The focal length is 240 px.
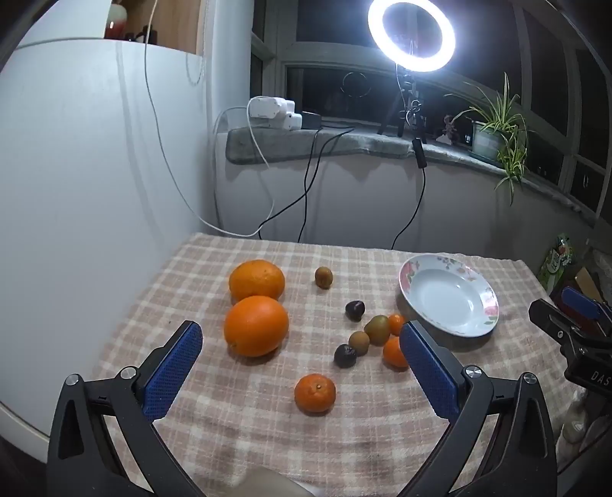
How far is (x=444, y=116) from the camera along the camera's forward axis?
936 millimetres

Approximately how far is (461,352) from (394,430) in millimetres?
147

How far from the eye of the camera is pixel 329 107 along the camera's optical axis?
1084 mm

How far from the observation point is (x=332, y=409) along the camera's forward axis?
0.20m

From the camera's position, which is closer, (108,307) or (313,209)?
(108,307)

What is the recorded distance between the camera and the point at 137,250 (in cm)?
30.2

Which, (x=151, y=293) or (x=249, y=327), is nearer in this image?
(x=249, y=327)

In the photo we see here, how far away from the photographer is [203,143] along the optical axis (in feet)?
1.53

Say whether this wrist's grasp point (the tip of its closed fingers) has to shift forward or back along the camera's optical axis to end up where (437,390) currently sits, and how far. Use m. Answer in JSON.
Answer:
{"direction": "back", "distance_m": 0.066}

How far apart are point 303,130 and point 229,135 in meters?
0.17

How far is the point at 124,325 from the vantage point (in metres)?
0.26

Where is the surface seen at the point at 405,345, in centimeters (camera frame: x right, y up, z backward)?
(5.0, -4.4, -9.9)

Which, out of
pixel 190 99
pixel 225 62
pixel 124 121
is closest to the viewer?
pixel 124 121

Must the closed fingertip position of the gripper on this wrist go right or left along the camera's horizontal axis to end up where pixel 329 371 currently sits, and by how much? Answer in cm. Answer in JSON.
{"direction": "right", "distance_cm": 3.1}

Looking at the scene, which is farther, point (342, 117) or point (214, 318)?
point (342, 117)

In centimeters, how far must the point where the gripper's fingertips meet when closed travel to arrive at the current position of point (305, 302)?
19.3

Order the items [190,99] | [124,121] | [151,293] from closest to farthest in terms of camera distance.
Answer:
[124,121], [151,293], [190,99]

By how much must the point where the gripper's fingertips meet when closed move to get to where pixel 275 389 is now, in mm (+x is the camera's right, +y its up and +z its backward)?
(-26, -104, -81)

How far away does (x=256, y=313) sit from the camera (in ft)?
0.76

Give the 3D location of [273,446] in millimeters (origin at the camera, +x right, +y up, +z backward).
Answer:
(-25, -175, -160)

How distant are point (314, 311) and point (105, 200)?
1.058 ft

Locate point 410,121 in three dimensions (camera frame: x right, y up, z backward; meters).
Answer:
(0.261, 0.320, -0.455)

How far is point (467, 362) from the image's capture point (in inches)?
8.78

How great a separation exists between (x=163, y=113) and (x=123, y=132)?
105 mm

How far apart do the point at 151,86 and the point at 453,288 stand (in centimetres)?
59.9

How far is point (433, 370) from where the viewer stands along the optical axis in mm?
71

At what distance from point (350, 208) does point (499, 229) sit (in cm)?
49.0
